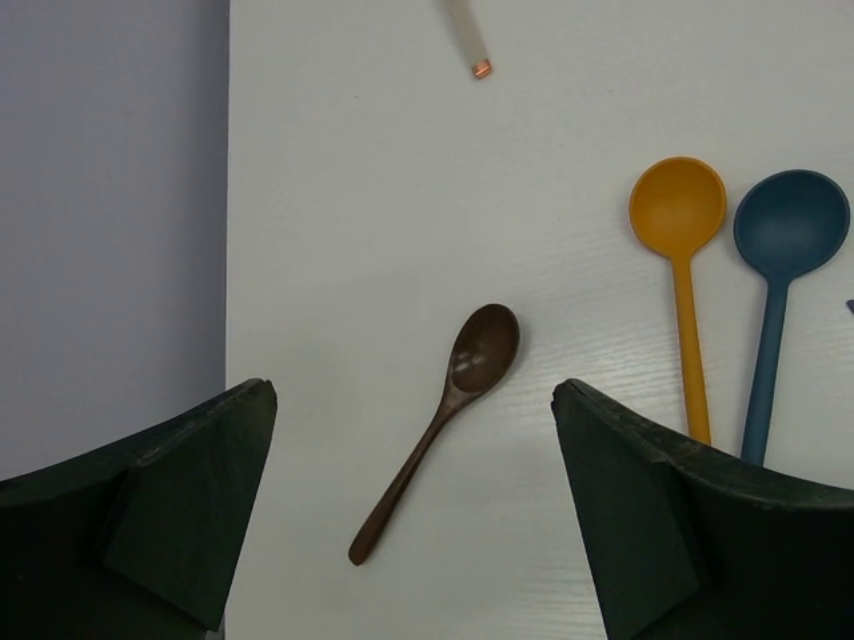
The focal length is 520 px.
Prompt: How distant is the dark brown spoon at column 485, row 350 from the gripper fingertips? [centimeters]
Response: Around 11.8 centimeters.

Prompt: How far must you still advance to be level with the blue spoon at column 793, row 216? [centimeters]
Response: Around 9.4 centimeters.

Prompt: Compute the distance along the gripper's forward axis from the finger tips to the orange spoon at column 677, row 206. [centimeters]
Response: Around 11.5 centimeters.

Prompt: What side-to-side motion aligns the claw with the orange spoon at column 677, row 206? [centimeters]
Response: 12.2 centimeters right.

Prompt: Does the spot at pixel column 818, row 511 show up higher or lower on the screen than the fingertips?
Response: Lower.

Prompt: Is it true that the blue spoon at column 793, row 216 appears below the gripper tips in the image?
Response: No.

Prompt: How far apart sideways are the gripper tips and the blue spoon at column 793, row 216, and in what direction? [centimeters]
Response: 16.2 centimeters right.

